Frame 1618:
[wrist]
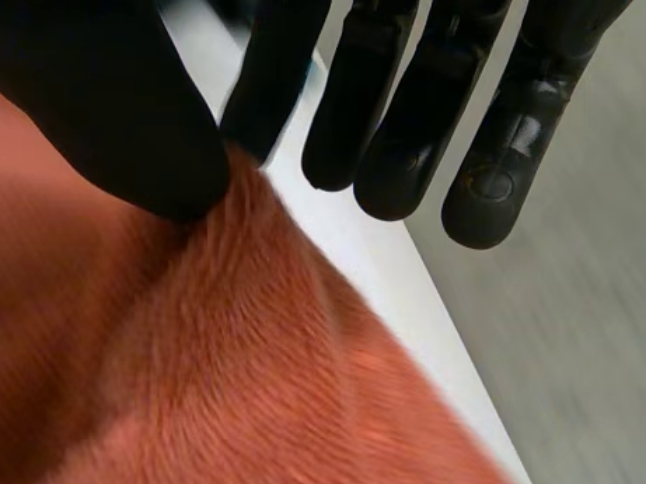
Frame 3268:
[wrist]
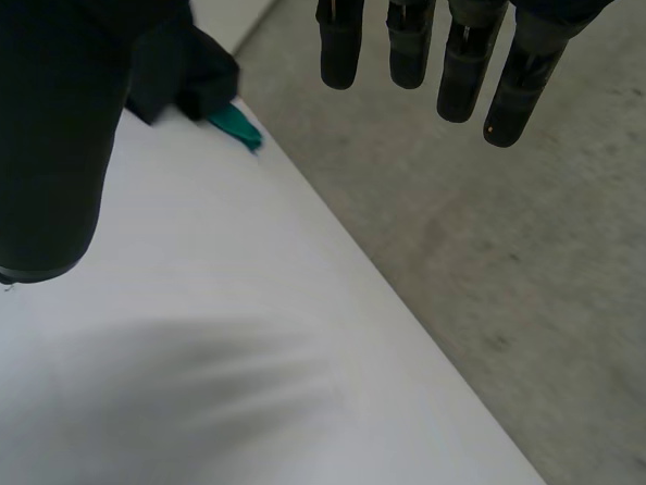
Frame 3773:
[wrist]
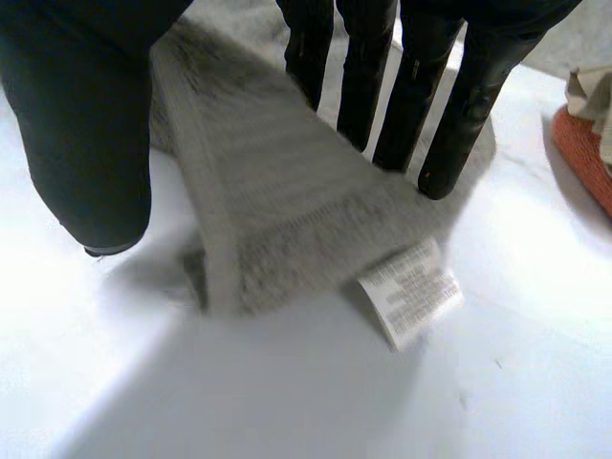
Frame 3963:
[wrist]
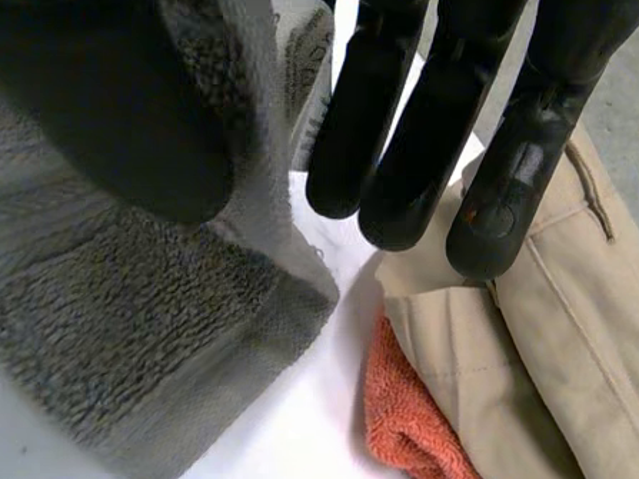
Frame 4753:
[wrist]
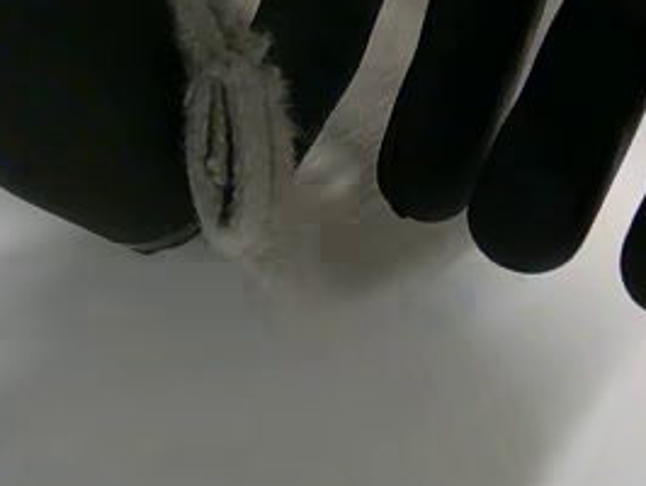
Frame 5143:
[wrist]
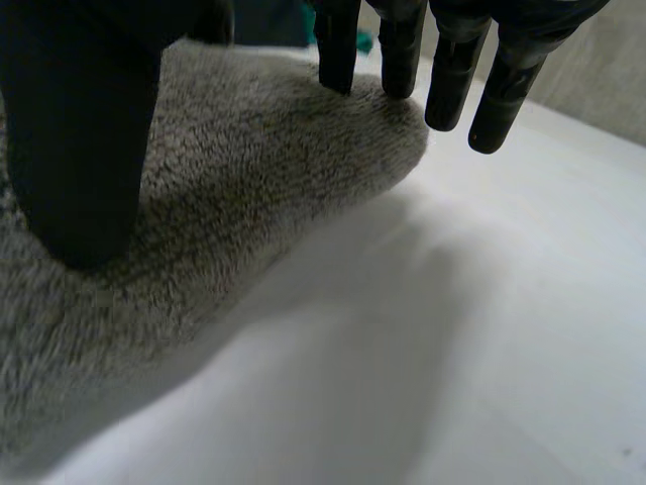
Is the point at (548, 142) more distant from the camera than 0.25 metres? Yes.
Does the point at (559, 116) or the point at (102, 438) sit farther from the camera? The point at (559, 116).
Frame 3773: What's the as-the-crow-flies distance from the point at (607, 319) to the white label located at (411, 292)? 0.100 metres.
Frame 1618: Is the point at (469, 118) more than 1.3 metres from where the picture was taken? No.
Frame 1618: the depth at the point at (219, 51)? 0.473 metres.
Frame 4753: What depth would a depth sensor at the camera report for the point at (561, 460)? 0.180 metres.
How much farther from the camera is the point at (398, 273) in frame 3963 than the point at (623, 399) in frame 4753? 0.052 metres.
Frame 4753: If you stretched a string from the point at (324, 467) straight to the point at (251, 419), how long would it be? 0.014 metres.
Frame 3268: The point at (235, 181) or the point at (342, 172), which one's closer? The point at (235, 181).
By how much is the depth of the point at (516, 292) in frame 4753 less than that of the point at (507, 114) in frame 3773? 0.141 metres.
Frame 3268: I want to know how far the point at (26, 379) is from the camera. 0.175 metres.
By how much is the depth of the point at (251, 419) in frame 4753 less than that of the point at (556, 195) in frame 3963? 0.055 metres.
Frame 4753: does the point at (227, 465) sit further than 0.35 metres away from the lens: No.
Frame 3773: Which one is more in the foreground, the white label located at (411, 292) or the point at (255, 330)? The point at (255, 330).
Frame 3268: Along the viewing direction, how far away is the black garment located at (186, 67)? 0.516 metres.
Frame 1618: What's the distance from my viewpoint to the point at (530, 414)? 0.594 metres.
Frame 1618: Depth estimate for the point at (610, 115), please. 0.605 metres.
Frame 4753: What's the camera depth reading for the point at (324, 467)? 0.155 metres.
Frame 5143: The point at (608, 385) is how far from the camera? 0.152 metres.
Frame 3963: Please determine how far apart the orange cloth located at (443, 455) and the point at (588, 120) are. 0.479 metres.
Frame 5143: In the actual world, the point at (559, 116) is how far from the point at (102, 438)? 0.628 metres.
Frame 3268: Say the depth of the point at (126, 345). 0.222 metres.
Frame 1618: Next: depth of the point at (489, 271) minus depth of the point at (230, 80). 0.185 metres.
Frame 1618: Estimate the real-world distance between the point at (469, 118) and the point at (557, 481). 0.421 metres.
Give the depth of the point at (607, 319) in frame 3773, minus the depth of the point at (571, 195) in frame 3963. -0.044 metres.
